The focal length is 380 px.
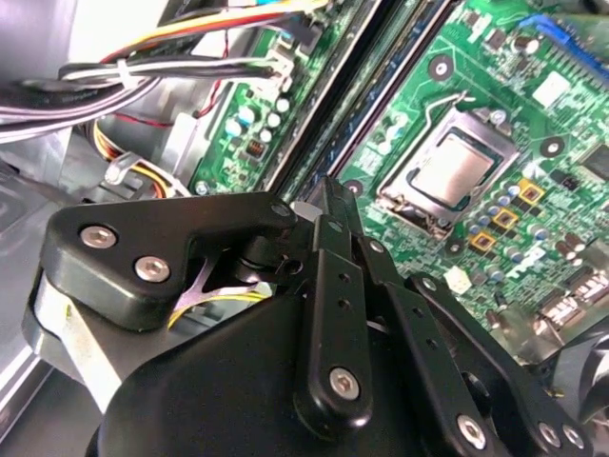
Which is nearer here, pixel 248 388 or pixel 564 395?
pixel 248 388

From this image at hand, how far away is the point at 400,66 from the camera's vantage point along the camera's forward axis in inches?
6.90

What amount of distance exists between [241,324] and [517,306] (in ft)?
0.765

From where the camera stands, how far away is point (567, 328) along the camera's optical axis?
242mm

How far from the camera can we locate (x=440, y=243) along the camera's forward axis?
22.9 centimetres

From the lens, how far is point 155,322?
0.074 m

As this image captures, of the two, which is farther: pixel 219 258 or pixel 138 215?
pixel 219 258

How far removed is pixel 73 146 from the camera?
177 millimetres

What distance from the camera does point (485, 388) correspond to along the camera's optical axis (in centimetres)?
9.9

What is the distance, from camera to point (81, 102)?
0.445ft

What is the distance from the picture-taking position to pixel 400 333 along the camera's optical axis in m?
0.089

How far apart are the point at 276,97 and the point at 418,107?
7.2cm

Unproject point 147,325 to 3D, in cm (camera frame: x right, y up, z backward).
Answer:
(-3.1, -2.0, -7.3)

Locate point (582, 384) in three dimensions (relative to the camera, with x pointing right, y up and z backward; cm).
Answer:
(14.0, -7.9, -18.6)

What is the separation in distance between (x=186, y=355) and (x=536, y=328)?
0.808ft

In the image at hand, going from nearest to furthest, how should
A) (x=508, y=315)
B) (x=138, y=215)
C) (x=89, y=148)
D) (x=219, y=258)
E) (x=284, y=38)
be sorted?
(x=138, y=215), (x=219, y=258), (x=284, y=38), (x=89, y=148), (x=508, y=315)

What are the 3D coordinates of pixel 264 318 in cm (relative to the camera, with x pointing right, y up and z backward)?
(-0.8, -2.0, -8.1)

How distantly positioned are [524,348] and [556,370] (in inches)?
1.32

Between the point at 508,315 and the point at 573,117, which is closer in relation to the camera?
the point at 573,117

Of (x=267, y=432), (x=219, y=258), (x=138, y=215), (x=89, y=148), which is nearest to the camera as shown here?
(x=267, y=432)

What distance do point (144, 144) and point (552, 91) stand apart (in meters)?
0.218

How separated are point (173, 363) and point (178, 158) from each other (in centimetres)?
16.9

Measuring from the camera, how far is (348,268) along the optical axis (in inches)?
3.98
